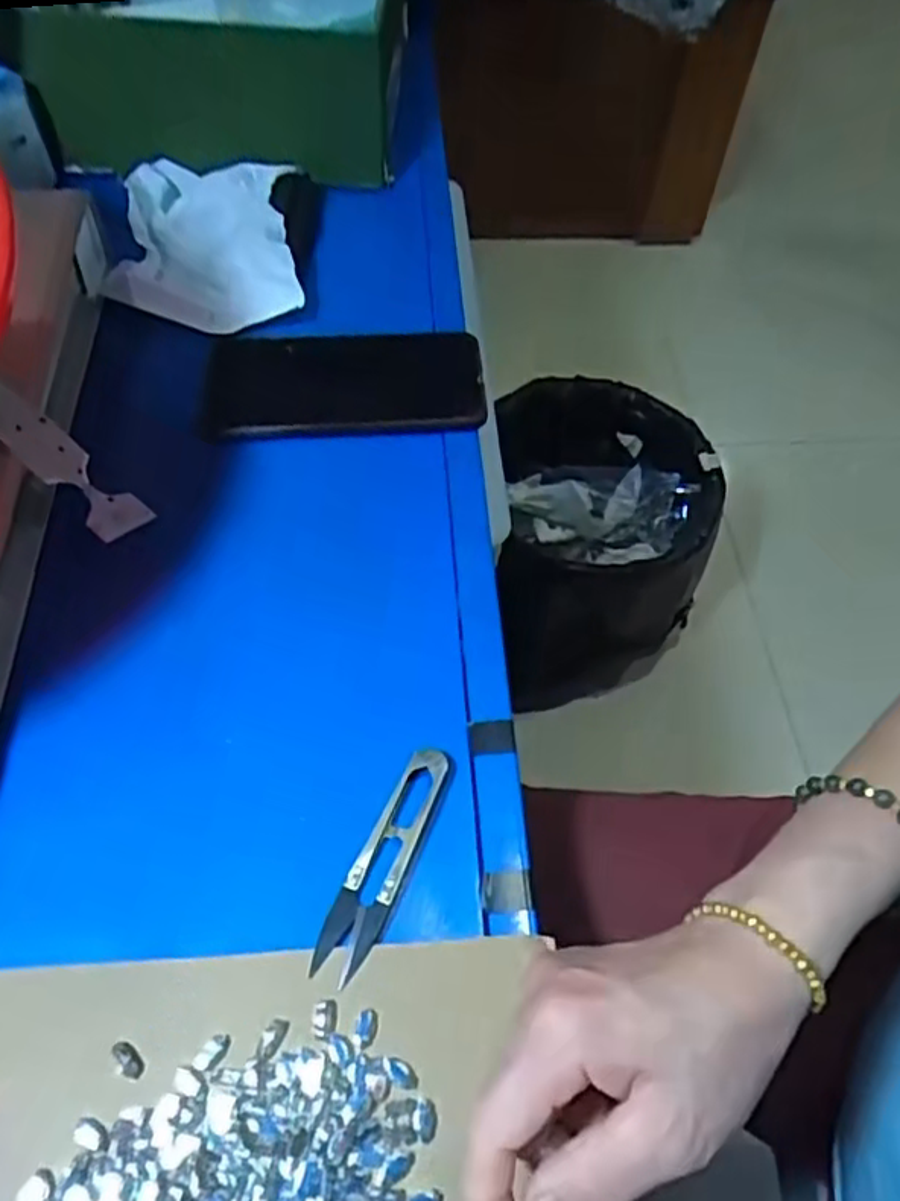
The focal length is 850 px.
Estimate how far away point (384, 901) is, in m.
0.354
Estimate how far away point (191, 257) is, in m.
0.551
